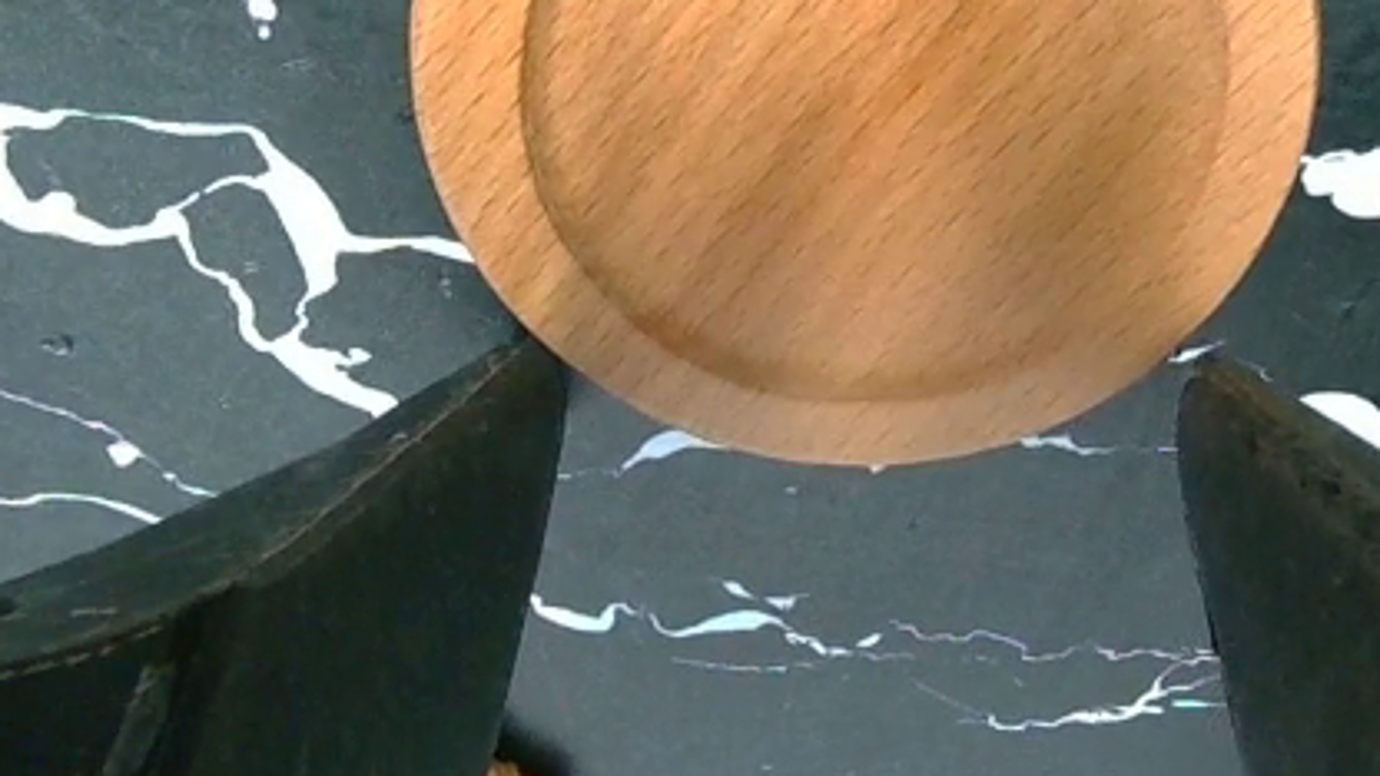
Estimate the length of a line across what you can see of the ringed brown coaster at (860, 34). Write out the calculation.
Physical size ≈ 8.4 cm
Edge pixels: (413, 38), (1315, 38)
Apparent size = 1315 - 413 = 902 px
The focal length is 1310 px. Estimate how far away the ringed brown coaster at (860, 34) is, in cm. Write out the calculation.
Depth = focal length × physical size / apparent size = 1310 × 8.4 / 902 = 12.2 cm
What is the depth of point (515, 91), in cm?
12.2
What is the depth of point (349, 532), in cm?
9.3
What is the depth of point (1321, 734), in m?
0.100
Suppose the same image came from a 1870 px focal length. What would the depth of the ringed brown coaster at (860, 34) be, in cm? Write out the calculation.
Depth = focal length × physical size / apparent size = 1870 × 8.4 / 902 = 17.4 cm
